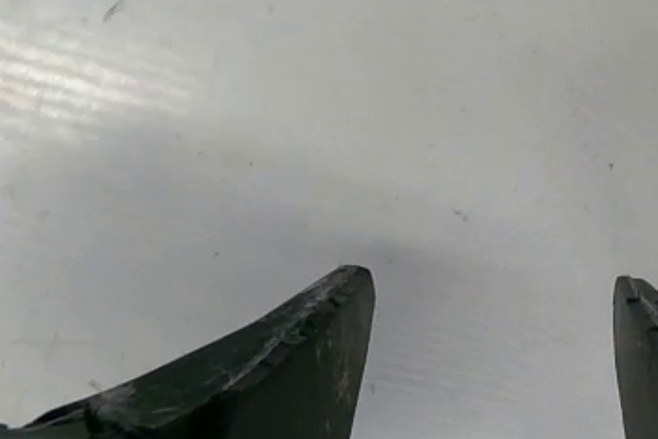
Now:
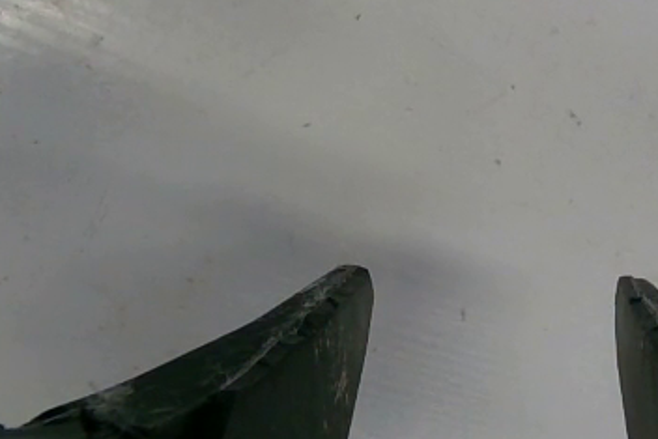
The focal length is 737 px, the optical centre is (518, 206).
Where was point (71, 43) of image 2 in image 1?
[30, 223]
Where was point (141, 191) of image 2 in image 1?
[92, 322]
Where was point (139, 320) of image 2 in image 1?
hidden
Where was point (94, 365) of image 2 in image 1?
out of view
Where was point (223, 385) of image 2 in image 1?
on the gripper
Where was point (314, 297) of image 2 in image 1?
on the gripper
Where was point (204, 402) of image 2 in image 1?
on the gripper
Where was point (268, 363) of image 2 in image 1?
on the gripper
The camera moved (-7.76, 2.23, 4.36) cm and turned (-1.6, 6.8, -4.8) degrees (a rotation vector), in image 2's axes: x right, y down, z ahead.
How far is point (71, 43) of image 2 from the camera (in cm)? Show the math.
Match in image 1: (30, 223)
Lens distortion: small
Corrected for the turn = (30, 223) rotated by (1.6, -6.8, 4.8) degrees = (-106, 154)
Shift in x = -106 - 71 = -177 px
Pixels from centre = -106 - 518 = -624 px
Depth = (focal length * move right - pixels from centre * move ahead) / shift = (737 * (-7.76) - (-624) * 4.36) / (-177) = (-5719.12 - (-2720.64)) / (-177) = -2998.48 / (-177) = 16.9 cm
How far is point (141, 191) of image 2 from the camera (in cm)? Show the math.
Match in image 1: (92, 322)
Lens distortion: small
Corrected for the turn = (92, 322) rotated by (1.6, -6.8, 4.8) degrees = (-40, 267)
Shift in x = -40 - 141 = -181 px
Pixels from centre = -40 - 518 = -558 px
Depth = (focal length * move right - pixels from centre * move ahead) / shift = (737 * (-7.76) - (-558) * 4.36) / (-181) = (-5719.12 - (-2432.88)) / (-181) = -3286.24 / (-181) = 18.2 cm
